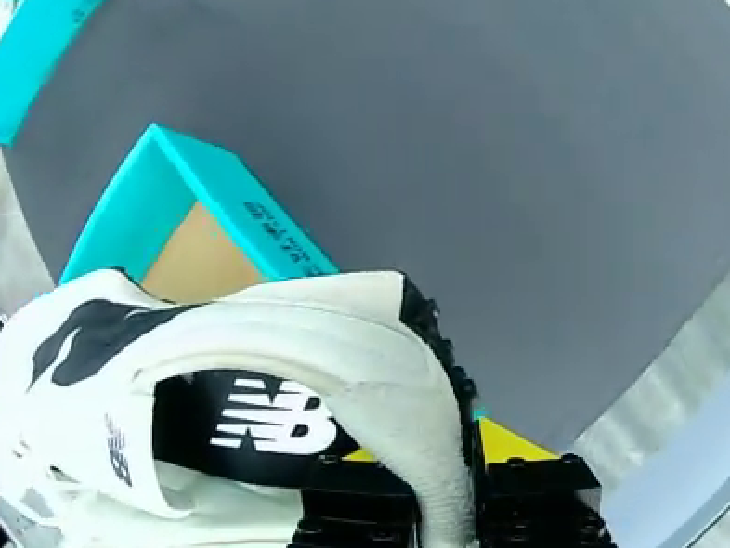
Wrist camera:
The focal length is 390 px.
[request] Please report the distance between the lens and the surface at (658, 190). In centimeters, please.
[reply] The surface at (658, 190) sits about 33.2cm away.
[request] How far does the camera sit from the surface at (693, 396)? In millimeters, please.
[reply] 355mm, roughly.
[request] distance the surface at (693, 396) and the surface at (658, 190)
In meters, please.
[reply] About 0.278m, straight-line.
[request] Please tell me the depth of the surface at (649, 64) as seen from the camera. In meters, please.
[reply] About 0.313m from the camera.
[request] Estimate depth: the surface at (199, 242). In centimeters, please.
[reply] 39.5cm.
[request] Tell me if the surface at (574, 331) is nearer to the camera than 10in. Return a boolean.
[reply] false
